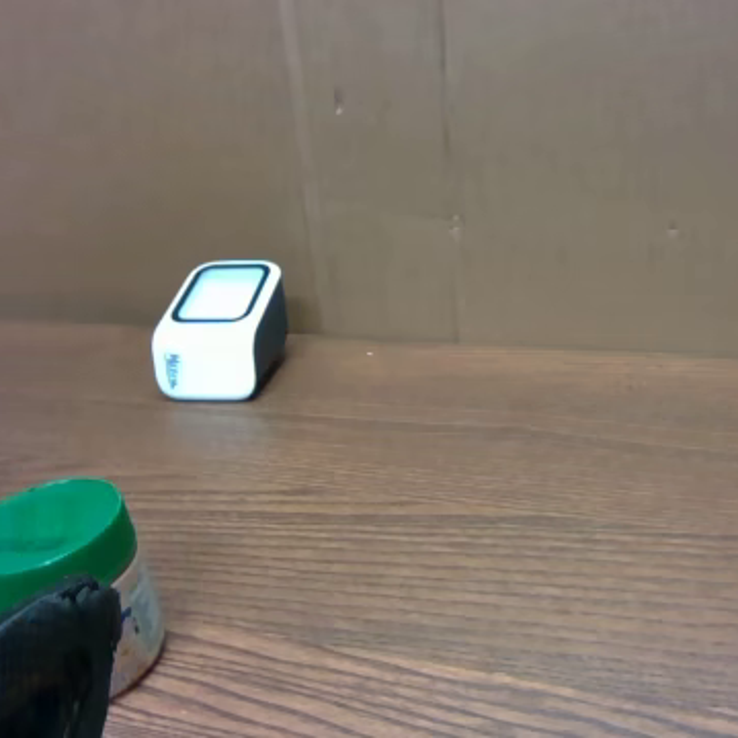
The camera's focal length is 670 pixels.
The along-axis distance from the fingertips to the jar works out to fifteen centimetres.
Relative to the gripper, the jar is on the left.
